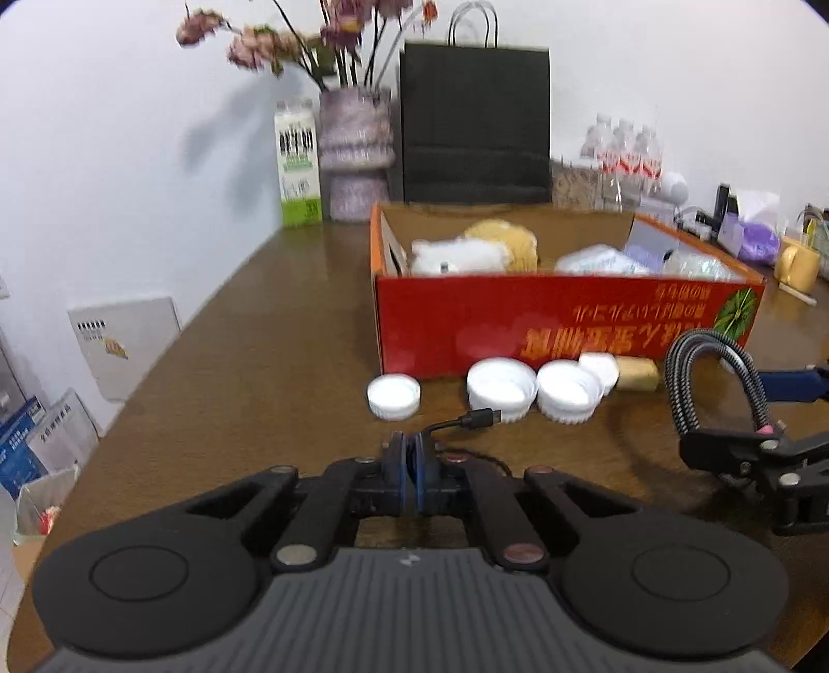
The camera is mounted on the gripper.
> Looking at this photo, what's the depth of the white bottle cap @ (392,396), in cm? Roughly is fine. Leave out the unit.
22
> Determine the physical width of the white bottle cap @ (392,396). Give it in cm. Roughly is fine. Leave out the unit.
3
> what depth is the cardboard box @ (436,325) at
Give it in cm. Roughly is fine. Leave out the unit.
22
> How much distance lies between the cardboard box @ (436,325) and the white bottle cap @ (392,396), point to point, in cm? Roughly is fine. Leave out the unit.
5
